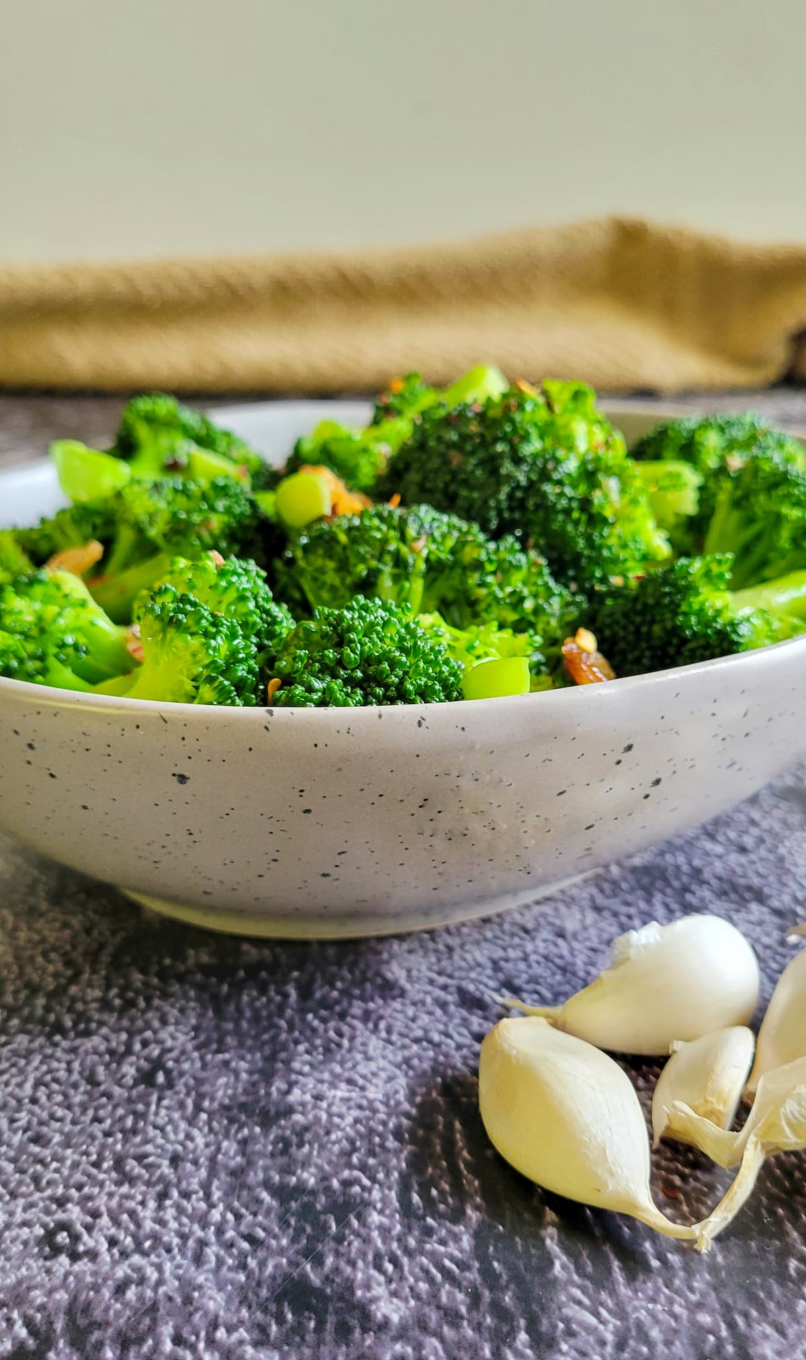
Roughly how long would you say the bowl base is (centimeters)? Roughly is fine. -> 8 cm
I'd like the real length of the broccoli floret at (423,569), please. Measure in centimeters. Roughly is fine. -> 5 cm
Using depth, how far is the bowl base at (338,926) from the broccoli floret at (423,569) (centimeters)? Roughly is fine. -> 6 cm
